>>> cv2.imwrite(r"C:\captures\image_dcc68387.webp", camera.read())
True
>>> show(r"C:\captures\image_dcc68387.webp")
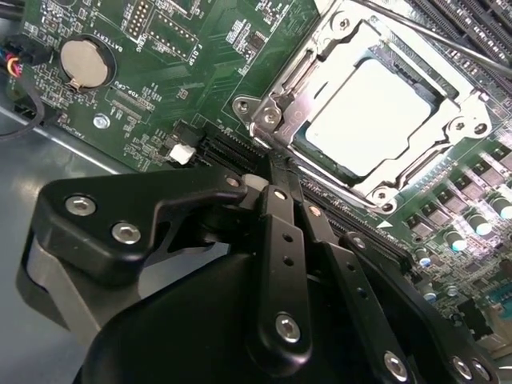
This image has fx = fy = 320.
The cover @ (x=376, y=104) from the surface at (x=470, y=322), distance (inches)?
6.4 in.

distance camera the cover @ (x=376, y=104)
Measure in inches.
5.2 in.

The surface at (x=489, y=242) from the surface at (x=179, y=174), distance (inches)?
7.1 in.

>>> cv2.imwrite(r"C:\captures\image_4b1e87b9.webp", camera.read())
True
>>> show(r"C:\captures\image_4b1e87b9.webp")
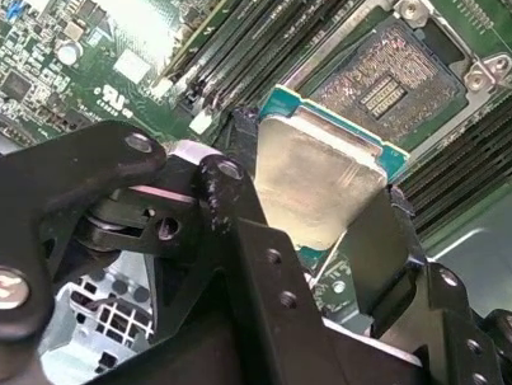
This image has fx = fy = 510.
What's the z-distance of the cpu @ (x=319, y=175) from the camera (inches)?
5.8 in.

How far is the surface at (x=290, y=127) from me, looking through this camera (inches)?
5.5 in.

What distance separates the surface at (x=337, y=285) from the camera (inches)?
11.9 in.

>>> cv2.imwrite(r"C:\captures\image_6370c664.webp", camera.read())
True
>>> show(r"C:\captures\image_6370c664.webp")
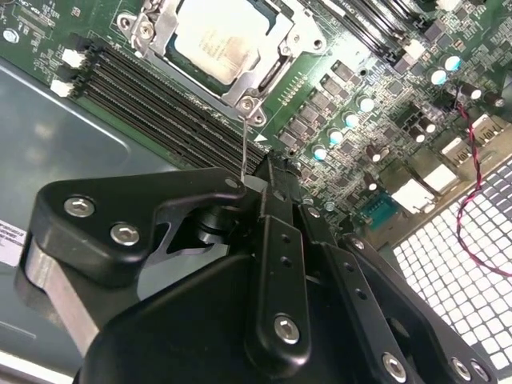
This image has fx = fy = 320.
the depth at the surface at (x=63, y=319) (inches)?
2.7 in.

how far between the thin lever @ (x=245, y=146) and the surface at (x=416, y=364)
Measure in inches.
6.1 in.

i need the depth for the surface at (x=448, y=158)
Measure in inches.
7.7 in.

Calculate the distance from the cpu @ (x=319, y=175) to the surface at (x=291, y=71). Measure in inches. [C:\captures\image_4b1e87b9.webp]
3.8 in.

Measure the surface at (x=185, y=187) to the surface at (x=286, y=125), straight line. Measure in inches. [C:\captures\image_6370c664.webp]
4.8 in.

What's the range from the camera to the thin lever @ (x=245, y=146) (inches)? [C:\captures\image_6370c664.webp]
8.3 in.

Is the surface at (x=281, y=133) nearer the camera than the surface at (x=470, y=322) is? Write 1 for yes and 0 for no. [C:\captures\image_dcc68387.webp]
1

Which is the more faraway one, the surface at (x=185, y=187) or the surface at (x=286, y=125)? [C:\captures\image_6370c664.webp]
The surface at (x=286, y=125).

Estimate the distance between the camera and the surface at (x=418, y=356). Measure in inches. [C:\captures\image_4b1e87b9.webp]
3.7 in.

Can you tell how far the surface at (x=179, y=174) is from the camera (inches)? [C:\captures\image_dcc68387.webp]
3.9 in.

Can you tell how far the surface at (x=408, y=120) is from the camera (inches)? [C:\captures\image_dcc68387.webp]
5.4 in.

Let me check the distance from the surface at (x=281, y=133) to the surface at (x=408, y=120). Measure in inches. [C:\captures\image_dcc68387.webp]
2.2 in.

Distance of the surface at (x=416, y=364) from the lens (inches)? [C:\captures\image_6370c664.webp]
3.3 in.

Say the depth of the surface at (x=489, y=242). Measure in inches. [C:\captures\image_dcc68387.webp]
7.1 in.

